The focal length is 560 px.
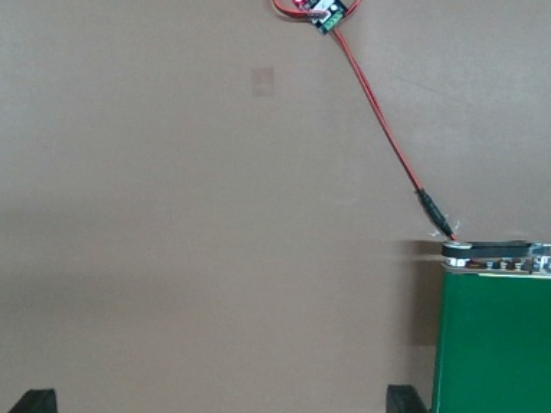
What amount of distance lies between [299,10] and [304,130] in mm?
121

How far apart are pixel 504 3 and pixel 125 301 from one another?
0.509m

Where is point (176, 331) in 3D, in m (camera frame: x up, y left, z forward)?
(-0.136, 0.108, 0.606)

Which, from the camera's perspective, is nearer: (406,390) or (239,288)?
(406,390)

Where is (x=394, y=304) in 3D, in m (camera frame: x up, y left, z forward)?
(-0.107, -0.130, 0.617)

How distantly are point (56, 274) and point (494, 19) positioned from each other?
1.752 feet

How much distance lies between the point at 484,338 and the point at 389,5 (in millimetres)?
350

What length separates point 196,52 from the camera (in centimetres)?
56.7

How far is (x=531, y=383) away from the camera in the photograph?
56.3cm

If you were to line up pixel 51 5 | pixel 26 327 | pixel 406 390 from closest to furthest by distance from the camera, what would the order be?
pixel 406 390
pixel 51 5
pixel 26 327

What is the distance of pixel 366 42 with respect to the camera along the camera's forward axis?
1.889ft

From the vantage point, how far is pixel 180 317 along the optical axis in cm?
60.5

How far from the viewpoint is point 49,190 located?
0.577m

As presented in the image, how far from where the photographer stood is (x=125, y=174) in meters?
0.580

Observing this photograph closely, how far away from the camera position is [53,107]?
1.856 ft

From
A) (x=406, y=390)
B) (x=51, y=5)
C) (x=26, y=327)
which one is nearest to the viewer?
(x=406, y=390)

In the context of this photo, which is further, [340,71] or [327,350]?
[327,350]

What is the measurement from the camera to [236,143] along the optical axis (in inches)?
22.93

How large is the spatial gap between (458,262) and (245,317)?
22.9 cm

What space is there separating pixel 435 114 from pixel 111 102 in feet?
1.113

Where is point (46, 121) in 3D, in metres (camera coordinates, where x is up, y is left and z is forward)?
(0.088, 0.237, 0.567)

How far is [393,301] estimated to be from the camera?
2.024 feet
